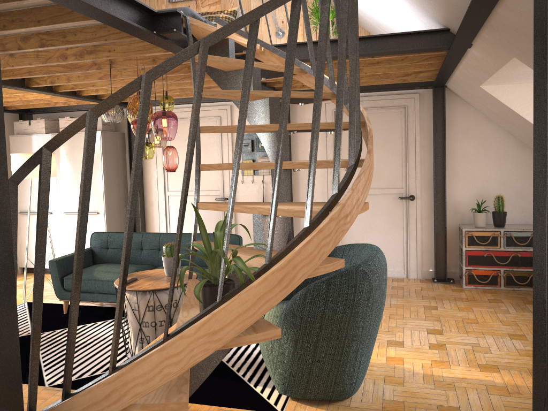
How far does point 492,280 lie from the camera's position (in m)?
5.39

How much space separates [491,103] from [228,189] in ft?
11.2

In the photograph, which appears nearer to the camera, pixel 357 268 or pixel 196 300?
pixel 196 300

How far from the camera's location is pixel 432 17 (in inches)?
139

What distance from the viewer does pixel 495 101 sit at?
460cm

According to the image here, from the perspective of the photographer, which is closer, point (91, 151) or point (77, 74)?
point (91, 151)

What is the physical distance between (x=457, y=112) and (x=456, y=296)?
2.17 metres

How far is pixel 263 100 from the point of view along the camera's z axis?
3.15 m

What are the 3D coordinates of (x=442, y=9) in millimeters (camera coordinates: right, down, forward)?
(1142, -1187, 3207)

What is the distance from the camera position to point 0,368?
1724 millimetres

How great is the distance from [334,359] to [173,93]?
3862 mm

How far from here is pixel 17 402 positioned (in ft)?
5.91

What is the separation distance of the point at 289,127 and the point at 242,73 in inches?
26.5

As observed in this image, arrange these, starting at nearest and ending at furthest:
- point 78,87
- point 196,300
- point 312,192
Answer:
point 312,192, point 196,300, point 78,87

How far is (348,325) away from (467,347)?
5.06ft

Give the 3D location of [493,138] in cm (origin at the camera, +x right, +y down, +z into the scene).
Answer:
(260, -56, 564)

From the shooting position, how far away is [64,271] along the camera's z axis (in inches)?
198

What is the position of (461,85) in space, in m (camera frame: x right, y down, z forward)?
(1.99, -1.06, 5.04)

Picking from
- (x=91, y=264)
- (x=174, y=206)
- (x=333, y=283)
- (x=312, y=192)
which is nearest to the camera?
(x=312, y=192)

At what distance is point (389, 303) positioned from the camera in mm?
5027

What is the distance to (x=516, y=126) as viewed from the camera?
4965 millimetres

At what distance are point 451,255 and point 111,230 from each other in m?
4.50

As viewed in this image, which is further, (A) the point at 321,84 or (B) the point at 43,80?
(B) the point at 43,80
